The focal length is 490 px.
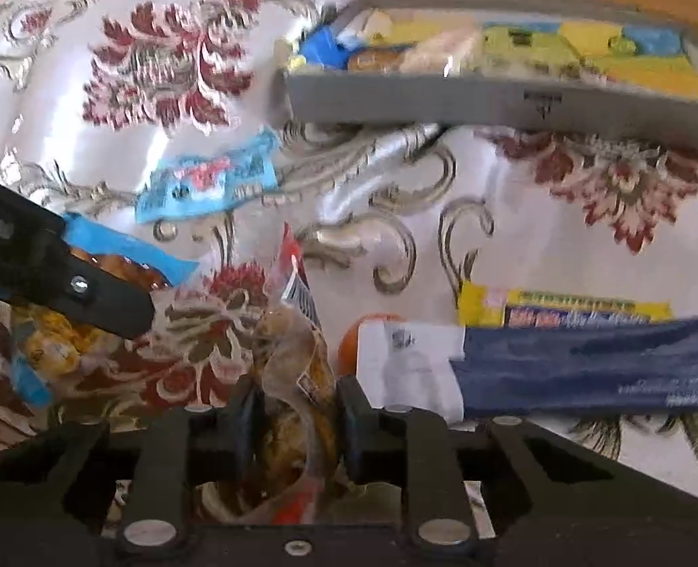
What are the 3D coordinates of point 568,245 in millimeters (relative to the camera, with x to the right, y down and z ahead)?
(111, -18, 236)

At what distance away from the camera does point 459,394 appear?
6.75 inches

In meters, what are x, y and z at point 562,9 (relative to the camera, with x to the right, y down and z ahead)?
(0.229, -0.278, 0.430)

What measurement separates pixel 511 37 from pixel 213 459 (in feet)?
1.549

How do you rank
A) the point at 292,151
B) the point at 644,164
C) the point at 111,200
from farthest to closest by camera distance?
the point at 292,151 > the point at 111,200 > the point at 644,164

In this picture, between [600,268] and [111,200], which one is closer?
[600,268]

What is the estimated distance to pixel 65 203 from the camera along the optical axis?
26.8cm

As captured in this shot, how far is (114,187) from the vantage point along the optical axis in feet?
0.953

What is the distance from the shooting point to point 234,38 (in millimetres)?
372

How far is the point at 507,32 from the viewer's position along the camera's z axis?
437mm

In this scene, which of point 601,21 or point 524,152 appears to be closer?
point 524,152

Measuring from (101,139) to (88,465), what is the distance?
304 millimetres

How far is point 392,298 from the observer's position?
239 mm

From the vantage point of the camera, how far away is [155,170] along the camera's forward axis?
313 millimetres

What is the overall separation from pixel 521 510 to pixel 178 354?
0.179 m

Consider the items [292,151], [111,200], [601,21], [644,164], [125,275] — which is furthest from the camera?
[601,21]

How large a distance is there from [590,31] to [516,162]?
0.276m

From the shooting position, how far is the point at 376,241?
245 millimetres

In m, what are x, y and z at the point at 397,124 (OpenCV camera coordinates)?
(0.033, -0.104, 0.319)

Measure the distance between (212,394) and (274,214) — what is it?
105 mm

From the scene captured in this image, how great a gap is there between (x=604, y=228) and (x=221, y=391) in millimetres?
202

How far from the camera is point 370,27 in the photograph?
45.8 centimetres

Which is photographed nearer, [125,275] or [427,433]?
[427,433]
